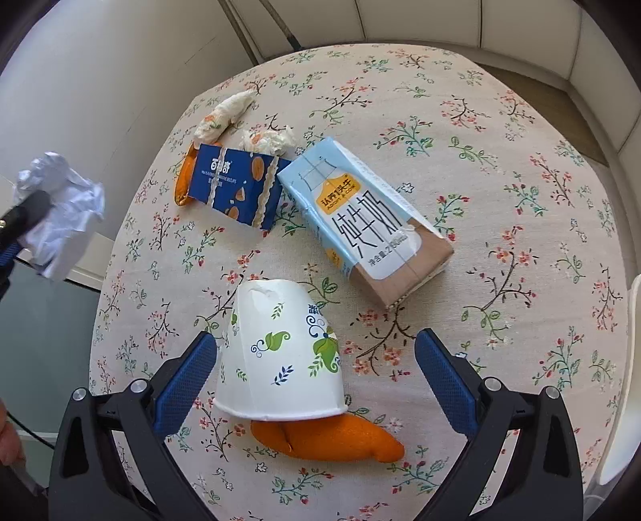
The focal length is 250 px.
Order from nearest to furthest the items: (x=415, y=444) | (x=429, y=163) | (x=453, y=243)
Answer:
(x=415, y=444) → (x=453, y=243) → (x=429, y=163)

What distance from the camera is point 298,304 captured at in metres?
0.14

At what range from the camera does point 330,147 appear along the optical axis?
156 mm

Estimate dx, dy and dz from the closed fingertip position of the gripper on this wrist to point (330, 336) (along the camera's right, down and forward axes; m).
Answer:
(0.007, 0.004, 0.009)

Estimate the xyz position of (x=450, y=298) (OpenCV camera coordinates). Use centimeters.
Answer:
(8.4, 2.1, 13.7)

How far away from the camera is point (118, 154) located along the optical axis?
0.34 metres

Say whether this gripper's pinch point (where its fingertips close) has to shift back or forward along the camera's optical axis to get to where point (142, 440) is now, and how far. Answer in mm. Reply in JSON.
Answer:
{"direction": "back", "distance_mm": 90}

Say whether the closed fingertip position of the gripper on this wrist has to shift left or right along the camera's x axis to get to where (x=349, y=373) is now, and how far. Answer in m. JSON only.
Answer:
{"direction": "right", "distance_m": 0.020}

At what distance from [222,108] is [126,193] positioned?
32.9cm

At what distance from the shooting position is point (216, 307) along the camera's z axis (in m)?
0.18

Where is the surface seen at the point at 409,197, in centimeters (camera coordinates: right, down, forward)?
(6.8, -4.9, 16.4)

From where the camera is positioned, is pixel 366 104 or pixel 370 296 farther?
pixel 366 104

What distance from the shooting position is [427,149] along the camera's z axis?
0.17m

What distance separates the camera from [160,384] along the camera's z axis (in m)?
0.07

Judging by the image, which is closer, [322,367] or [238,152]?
[322,367]

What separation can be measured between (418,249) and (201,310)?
0.17 metres

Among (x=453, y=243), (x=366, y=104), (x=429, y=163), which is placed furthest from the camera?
(x=366, y=104)

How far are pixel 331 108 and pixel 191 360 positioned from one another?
23.7 cm

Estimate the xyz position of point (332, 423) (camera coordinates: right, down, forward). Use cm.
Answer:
(0.9, 8.9, 11.8)

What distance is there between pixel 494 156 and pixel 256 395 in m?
0.24

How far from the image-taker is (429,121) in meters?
0.18

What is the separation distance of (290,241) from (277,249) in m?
0.01

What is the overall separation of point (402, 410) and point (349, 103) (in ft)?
0.85

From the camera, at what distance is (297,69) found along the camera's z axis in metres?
0.24

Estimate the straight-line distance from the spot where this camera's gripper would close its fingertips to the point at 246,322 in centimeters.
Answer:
4.1

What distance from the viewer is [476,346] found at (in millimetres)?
122

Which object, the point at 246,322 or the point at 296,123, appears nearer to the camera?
the point at 246,322
